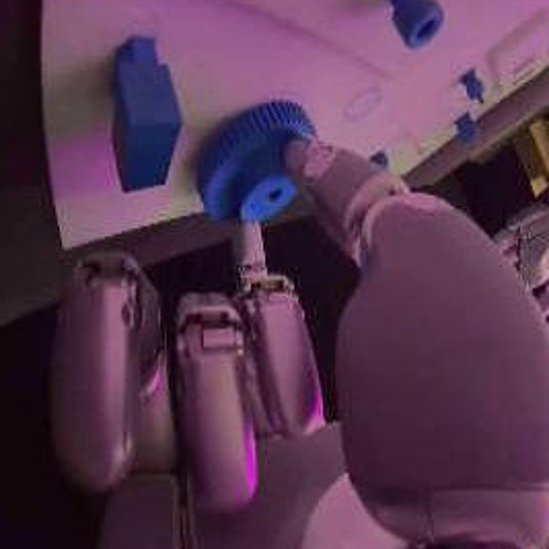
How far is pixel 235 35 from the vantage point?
77 mm

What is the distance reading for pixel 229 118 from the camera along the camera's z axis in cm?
11.3

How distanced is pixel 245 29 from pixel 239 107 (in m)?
0.035

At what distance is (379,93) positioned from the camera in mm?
139

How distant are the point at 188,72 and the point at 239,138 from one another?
0.126ft

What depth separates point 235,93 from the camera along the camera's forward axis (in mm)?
101

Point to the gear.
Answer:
[262, 163]

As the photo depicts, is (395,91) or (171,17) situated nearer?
(171,17)

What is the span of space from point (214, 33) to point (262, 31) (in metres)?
0.016

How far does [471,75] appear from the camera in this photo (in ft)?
0.500

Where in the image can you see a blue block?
(147, 114)

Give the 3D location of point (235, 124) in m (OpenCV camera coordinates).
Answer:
(-0.019, -0.053, 0.118)

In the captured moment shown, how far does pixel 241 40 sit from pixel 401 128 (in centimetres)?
17.4

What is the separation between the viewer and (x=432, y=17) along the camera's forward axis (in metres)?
0.061

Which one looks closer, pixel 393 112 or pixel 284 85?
pixel 284 85

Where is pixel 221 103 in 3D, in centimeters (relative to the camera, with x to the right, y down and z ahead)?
(-2.3, -5.4, 10.3)

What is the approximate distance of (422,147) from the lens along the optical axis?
0.928ft

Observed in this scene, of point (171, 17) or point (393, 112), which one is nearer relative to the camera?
point (171, 17)

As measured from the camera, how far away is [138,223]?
15.5 centimetres
